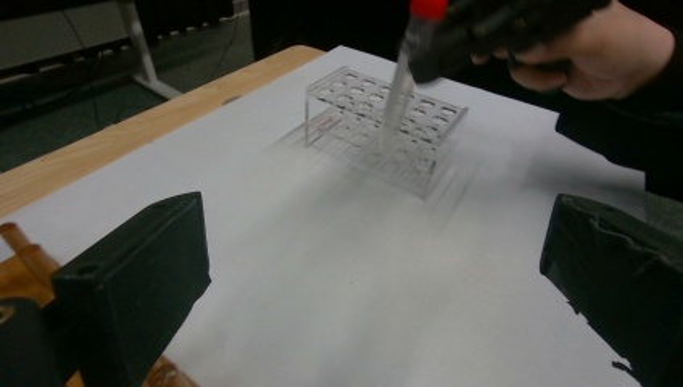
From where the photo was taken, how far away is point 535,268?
30.7 cm

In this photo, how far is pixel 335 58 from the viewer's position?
24.08 inches

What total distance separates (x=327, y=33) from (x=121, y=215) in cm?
129.5

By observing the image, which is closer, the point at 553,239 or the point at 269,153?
the point at 553,239

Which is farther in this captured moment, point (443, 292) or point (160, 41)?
point (160, 41)

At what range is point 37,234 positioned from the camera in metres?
0.296

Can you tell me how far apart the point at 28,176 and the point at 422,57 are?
0.424m

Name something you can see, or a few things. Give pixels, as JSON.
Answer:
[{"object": "clear plastic rack", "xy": [385, 126]}]

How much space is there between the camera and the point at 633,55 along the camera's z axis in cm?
24.5

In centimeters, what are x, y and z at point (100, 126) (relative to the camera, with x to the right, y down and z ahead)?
(-101.5, -28.5, 146.3)

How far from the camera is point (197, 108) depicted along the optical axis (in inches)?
19.58

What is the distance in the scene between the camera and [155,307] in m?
0.069

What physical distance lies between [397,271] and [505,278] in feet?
0.305

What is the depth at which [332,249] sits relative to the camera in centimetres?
30.8

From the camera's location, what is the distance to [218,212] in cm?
33.1

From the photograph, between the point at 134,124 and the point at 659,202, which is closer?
the point at 134,124

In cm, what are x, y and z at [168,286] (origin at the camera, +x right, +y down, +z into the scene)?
(-3.6, 1.9, 7.3)

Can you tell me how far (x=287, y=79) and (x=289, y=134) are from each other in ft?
0.497
